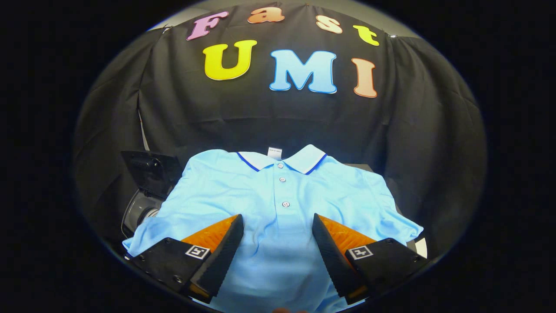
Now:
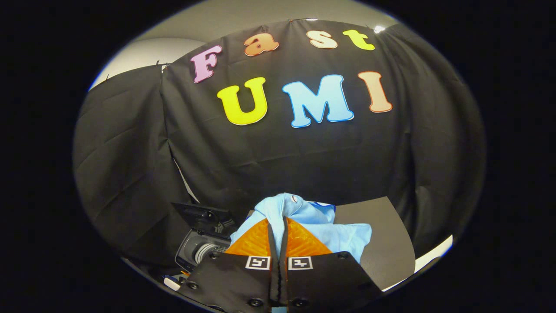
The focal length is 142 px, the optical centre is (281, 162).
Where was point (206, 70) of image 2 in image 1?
[204, 30]
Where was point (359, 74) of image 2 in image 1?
[352, 59]
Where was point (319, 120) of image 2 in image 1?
[299, 87]
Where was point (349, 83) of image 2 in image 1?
[340, 63]
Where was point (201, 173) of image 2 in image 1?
[162, 129]
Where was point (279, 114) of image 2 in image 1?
[260, 75]
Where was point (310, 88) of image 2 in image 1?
[299, 57]
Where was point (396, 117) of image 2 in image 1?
[378, 106]
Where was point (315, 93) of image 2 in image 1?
[303, 62]
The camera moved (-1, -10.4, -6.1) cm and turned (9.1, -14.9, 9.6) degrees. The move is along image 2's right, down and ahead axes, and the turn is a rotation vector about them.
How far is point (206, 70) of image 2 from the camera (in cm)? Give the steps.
Same point in image 1: (204, 30)
Lens distortion: too large to triangulate
Depth ~ 67.8 cm
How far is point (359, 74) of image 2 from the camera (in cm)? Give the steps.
Same point in image 1: (352, 59)
Lens distortion: too large to triangulate
Depth ~ 57.8 cm
